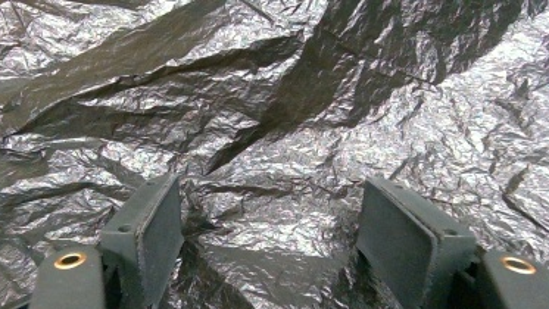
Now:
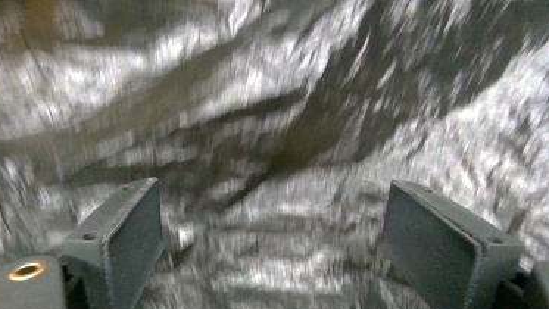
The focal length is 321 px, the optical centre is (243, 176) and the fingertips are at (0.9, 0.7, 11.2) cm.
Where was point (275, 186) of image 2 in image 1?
[265, 142]
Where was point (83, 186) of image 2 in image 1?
[57, 129]
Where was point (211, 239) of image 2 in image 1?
[194, 196]
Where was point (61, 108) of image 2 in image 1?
[37, 52]
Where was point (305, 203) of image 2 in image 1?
[295, 162]
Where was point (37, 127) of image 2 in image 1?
[9, 71]
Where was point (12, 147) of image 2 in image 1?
out of view
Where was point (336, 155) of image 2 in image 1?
[330, 113]
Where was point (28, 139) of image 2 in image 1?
out of view
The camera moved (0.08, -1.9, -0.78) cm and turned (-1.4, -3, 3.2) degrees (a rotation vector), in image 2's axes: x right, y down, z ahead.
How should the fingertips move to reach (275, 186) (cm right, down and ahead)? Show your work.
Match in image 1: (265, 142)
Lens distortion: small
Corrected for the turn = (265, 142) rotated by (1.4, 3, -3.2) degrees = (280, 132)
Disparity in y = 132 − 186 = -54 px
Pixels from centre = 132 − 176 = -44 px
Depth = (focal length × move down − pixels from centre × move ahead) / disparity = (321 × (-1.9) − (-44) × (-0.78)) / (-54) = (-609.9 − 34.32) / (-54) = -644.22 / (-54) = 11.9 cm
Right of the camera = (x − centre x) × depth / focal length = (275 − 243) × 11.9 / 321 = 1.2 cm
Down from the camera = (y − centre y) × depth / focal length = (186 − 176) × 11.9 / 321 = 0.4 cm
From the fingertips = (right, down, depth) − fingertips = (1.2, 0.4, 11.9) − (0.9, 0.7, 11.2) = (0.3, -0.3, 0.7) cm
Between the fingers? maybe
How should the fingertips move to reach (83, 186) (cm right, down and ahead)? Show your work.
Match in image 1: (57, 129)
Lens distortion: small
Corrected for the turn = (57, 129) rotated by (1.4, 3, -3.2) degrees = (76, 132)
Disparity in y = 132 − 186 = -54 px
Pixels from centre = 132 − 176 = -44 px
Depth = (focal length × move down − pixels from centre × move ahead) / disparity = (321 × (-1.9) − (-44) × (-0.78)) / (-54) = (-609.9 − 34.32) / (-54) = -644.22 / (-54) = 11.9 cm
Right of the camera = (x − centre x) × depth / focal length = (83 − 243) × 11.9 / 321 = -5.9 cm
Down from the camera = (y − centre y) × depth / focal length = (186 − 176) × 11.9 / 321 = 0.4 cm
From the fingertips = (right, down, depth) − fingertips = (-5.9, 0.4, 11.9) − (0.9, 0.7, 11.2) = (-6.8, -0.3, 0.7) cm
Between the fingers? no
